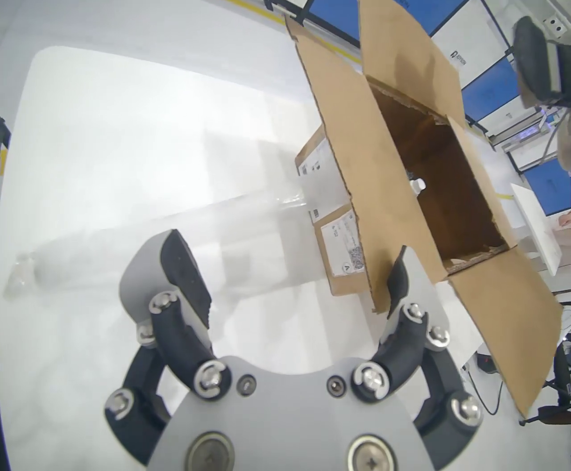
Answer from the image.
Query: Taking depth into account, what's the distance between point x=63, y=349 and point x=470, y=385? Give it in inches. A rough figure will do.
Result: 88 inches
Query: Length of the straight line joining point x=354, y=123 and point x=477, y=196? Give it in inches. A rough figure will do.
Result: 13 inches
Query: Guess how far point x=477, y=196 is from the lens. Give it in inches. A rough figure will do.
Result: 14 inches
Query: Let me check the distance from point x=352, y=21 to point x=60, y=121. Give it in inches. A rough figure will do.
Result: 108 inches
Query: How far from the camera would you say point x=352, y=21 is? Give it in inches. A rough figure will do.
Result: 76 inches
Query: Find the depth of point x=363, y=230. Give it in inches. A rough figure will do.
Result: 5 inches
